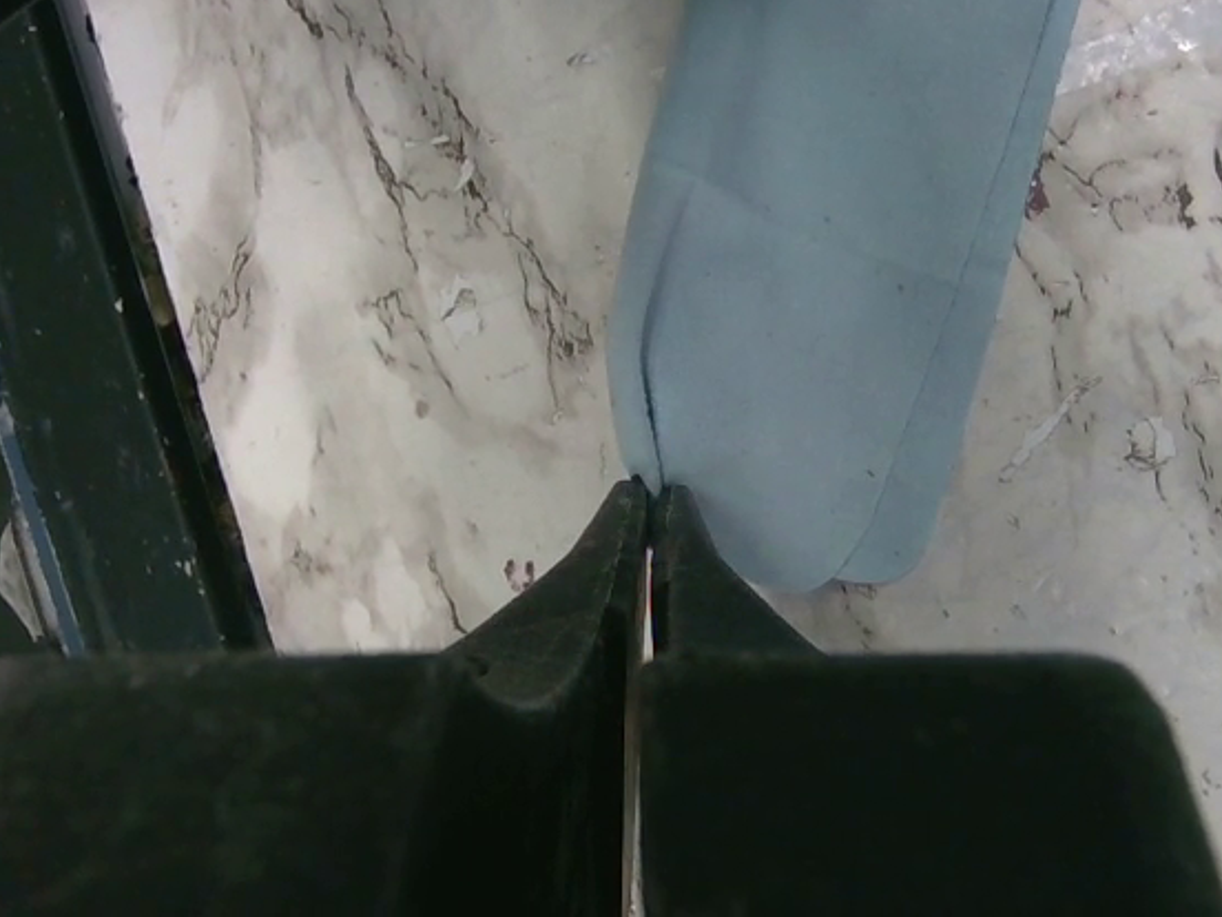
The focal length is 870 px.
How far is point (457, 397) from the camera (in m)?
0.195
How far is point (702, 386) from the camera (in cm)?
15.3
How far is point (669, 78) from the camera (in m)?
0.157
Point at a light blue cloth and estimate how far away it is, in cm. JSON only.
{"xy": [844, 151], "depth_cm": 14.9}
